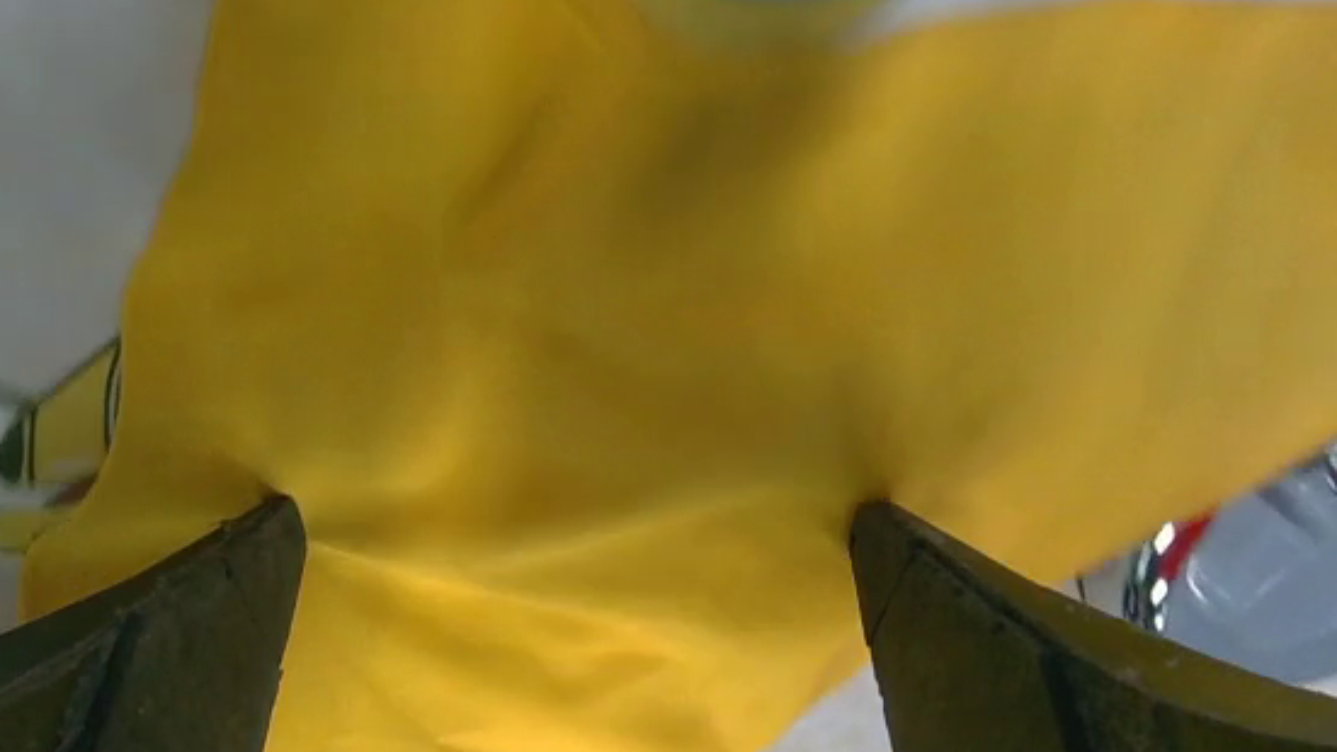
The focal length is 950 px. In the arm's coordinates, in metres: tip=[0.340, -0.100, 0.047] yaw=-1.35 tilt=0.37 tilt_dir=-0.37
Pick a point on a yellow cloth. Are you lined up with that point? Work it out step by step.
Yellow cloth: at (578, 306)
Going straight down, the gripper lands at: (578, 528)
Gap right in the picture ≈ 0.000 m
Gap up in the picture ≈ 0.038 m
Picture right, in the arm's axes = (cos(yaw), sin(yaw)) = (cos(-1.35), sin(-1.35)) = (0.219, -0.976)
Picture up, in the arm's axes = (-sin(yaw), cos(yaw)) = (0.976, 0.219)
Move = gap right × picture right + gap up × picture up = 0.000 × (0.219, -0.976) + 0.038 × (0.976, 0.219) = (0.037, 0.008) m
New position = tip + move = (0.340, -0.100) + (0.037, 0.008) = (0.377, -0.092) m
Length of the move = √(0.037² + 0.008²) = 0.038 m
Lined up (within 0.02 m)? 0.038 ≥ 0.02, so no
